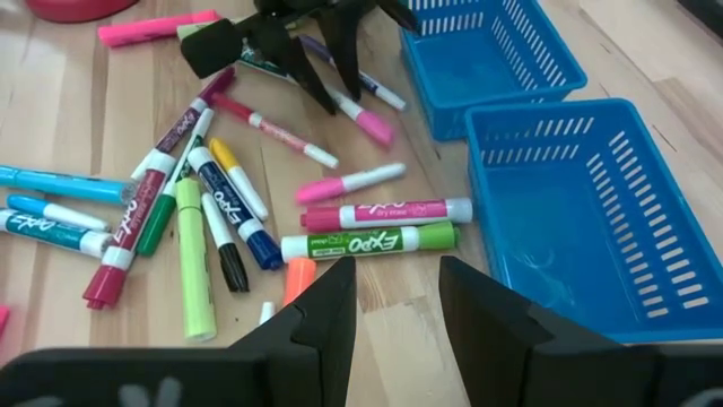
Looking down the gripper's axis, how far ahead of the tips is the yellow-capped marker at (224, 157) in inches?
approximately 7.5 in
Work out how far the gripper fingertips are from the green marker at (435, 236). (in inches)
approximately 5.7 in
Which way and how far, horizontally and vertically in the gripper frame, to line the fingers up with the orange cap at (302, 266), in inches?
left 2.0 in, down 2.6 in
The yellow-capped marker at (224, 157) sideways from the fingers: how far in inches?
left 4.8 in
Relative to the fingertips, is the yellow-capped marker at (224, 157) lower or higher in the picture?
higher
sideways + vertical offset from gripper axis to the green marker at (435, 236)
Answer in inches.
right 1.5 in, down 2.0 in
